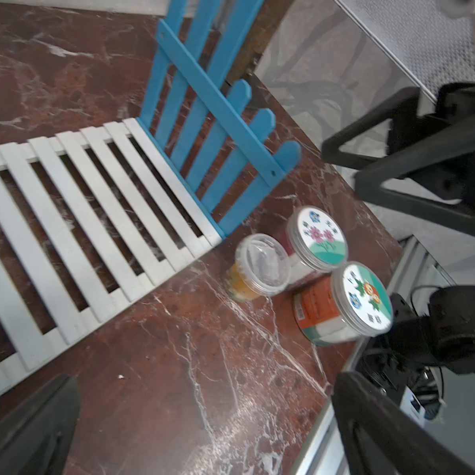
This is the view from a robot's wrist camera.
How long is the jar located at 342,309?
Around 11.5 centimetres.
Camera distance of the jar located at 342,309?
Around 30.9 centimetres.
